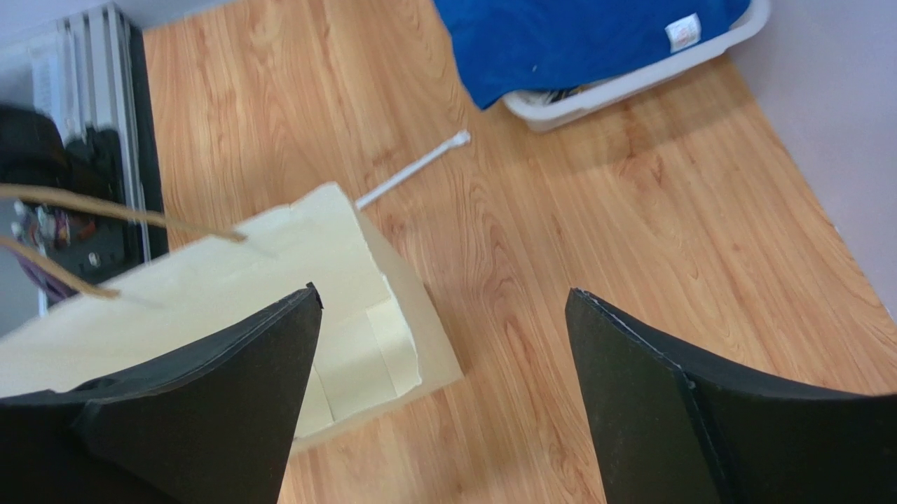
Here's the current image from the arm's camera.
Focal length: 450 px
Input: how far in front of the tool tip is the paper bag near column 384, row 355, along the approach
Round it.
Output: ~14cm
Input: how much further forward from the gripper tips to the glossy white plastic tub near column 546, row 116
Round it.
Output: ~28cm
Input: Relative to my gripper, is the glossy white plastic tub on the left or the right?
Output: Right
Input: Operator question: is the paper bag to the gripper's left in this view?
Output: Yes
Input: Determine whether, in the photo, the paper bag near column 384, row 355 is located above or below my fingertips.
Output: Below
